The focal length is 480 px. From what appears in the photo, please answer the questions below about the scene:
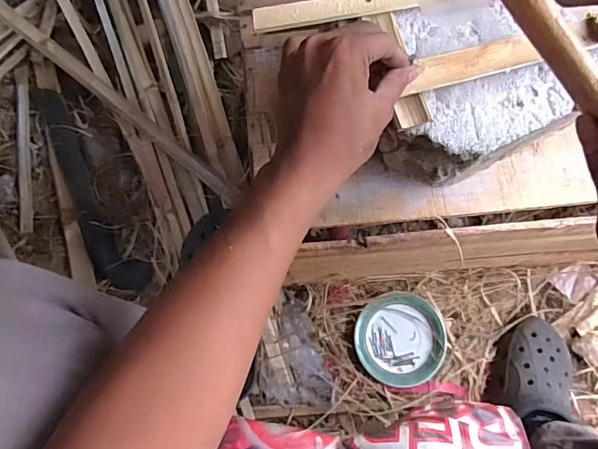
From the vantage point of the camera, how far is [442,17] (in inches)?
15.46

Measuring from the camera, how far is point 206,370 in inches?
10.37

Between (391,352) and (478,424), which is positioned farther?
(391,352)

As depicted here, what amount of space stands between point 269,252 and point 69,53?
2.385ft

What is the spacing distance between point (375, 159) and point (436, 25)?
5.25 inches

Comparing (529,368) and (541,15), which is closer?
(541,15)

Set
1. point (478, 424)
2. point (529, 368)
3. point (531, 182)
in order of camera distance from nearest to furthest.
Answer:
point (531, 182), point (478, 424), point (529, 368)

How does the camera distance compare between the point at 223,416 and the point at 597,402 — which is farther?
the point at 597,402

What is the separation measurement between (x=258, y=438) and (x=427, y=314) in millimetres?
343

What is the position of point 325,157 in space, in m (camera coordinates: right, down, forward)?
(0.018, -0.043, 0.306)

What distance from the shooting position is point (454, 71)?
36.8cm

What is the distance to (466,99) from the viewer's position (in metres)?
0.379

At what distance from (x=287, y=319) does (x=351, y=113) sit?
50.9cm

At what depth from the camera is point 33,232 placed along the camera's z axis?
31.96 inches

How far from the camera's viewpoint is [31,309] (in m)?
0.292

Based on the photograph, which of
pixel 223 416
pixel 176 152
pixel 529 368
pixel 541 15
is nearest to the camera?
pixel 541 15

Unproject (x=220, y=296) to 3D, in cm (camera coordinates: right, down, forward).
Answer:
(-4.4, 4.0, 27.4)

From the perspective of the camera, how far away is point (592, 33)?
36.3 centimetres

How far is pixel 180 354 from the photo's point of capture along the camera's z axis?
0.257 m

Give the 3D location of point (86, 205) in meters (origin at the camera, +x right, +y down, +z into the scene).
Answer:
(-0.355, -0.034, 0.816)

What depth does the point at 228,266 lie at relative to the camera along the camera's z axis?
280 mm

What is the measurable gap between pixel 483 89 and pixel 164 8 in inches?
25.36

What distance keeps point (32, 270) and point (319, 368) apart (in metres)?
0.490
